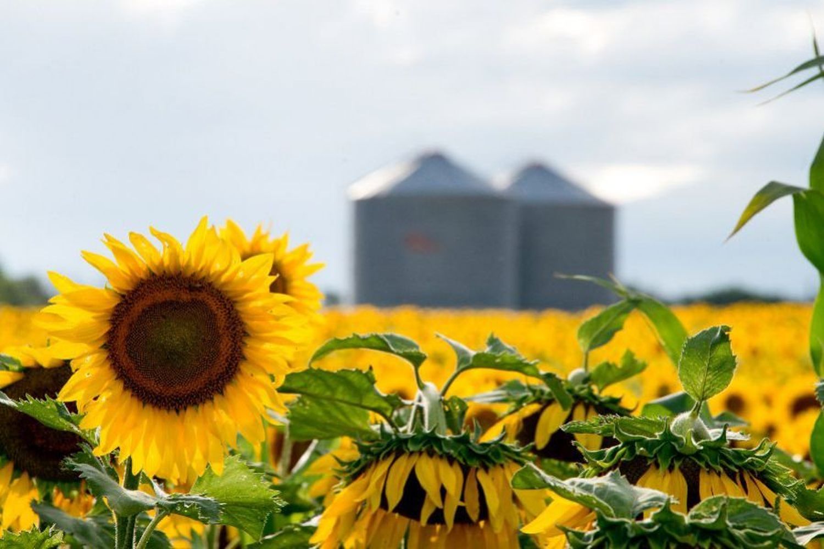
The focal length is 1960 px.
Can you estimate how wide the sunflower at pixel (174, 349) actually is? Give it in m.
I'd put it at 0.26 meters.

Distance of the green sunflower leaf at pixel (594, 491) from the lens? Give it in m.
Looks like 1.57 meters.

